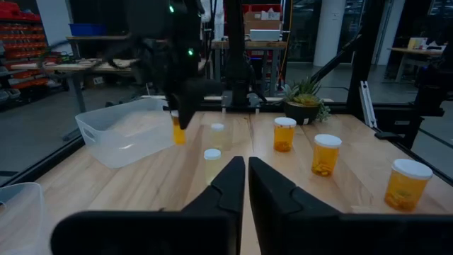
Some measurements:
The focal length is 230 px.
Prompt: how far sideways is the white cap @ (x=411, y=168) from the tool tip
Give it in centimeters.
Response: 25.2 right

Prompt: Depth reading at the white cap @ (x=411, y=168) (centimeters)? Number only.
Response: 32.4

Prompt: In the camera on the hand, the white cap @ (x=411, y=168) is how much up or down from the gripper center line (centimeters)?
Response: 10.9 down

